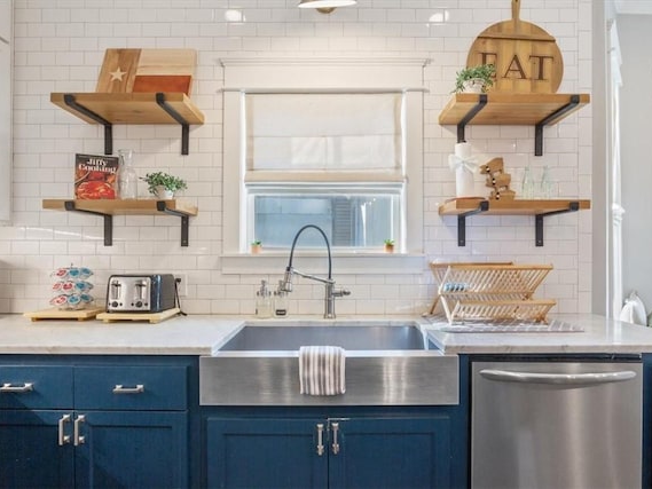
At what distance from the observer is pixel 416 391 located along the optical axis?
5.16 ft

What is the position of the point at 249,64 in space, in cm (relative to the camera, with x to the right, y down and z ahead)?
(-40, -93, 233)

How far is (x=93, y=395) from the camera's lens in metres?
1.58

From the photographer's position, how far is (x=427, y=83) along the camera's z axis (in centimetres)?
232

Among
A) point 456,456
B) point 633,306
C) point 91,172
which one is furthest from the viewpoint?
point 633,306

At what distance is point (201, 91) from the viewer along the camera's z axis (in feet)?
7.68

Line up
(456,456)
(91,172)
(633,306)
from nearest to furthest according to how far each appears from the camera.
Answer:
(456,456)
(91,172)
(633,306)

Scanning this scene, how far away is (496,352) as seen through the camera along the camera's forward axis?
5.22 feet

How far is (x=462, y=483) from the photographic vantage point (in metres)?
1.58

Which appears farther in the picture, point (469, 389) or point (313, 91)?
point (313, 91)

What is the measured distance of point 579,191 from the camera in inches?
91.4

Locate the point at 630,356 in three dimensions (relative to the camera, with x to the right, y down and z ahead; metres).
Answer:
(1.08, 0.40, 1.59)

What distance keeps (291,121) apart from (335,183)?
397 mm

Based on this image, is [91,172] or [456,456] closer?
[456,456]

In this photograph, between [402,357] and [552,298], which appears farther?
[552,298]

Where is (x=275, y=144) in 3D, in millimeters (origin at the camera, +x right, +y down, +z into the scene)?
(-265, -524, 2358)

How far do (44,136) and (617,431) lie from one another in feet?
9.42

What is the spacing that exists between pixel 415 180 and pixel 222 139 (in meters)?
1.02

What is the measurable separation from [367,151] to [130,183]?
3.87 ft

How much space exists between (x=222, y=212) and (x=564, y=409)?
1.73 metres

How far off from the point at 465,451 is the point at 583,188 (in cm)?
152

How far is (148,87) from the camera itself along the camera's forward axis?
7.40 ft

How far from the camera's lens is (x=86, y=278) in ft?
7.35
